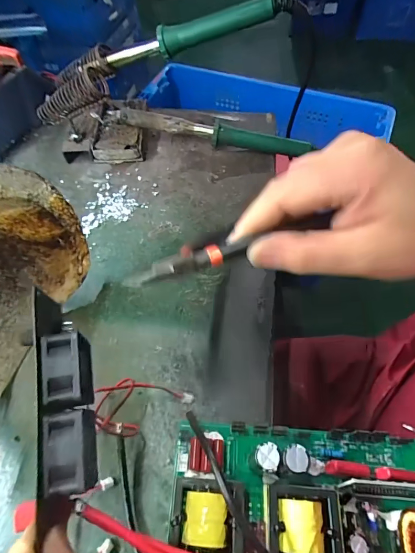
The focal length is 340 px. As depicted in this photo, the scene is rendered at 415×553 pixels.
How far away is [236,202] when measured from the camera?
1.351ft

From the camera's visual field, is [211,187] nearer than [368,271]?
No

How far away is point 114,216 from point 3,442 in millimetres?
245

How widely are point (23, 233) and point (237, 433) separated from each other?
0.766ft

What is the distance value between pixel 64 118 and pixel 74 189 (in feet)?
0.280

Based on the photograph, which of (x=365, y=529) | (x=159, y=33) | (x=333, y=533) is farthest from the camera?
(x=159, y=33)

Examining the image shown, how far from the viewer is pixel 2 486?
258 mm

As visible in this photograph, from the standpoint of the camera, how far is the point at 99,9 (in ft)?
4.047

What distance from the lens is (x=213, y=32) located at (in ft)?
1.220

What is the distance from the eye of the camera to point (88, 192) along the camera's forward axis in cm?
42.5

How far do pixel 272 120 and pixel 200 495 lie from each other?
0.470 metres

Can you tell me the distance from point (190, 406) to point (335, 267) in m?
0.170

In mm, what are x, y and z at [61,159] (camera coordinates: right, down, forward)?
(-198, -158, 465)

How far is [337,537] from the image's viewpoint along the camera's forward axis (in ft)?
0.695

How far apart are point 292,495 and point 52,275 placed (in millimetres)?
260

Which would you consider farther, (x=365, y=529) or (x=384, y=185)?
(x=365, y=529)

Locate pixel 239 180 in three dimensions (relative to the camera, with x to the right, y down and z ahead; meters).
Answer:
(0.040, -0.121, 0.430)

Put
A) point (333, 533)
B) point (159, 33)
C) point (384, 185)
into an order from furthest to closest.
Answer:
point (159, 33) → point (333, 533) → point (384, 185)

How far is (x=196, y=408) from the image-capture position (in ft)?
0.933

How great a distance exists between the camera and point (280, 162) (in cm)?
45.4

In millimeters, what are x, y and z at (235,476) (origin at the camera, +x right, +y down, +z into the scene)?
(20, 148, 254)

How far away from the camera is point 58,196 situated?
26.2 cm
